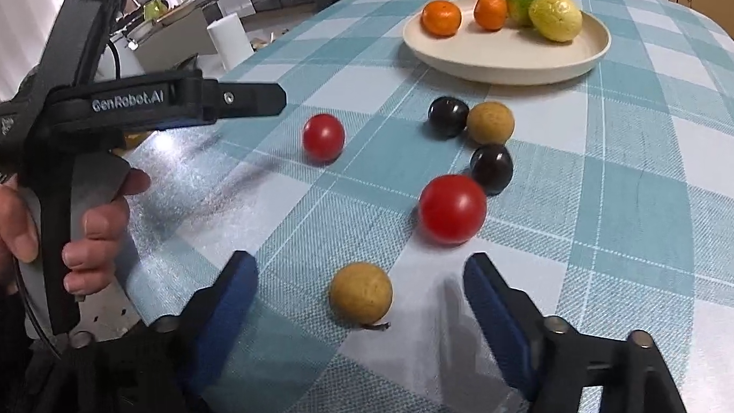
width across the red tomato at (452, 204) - 2.7 cm
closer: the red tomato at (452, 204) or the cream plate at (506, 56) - the red tomato
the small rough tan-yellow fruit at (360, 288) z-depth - 11.0 cm
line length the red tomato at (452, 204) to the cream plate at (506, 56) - 17.7 cm
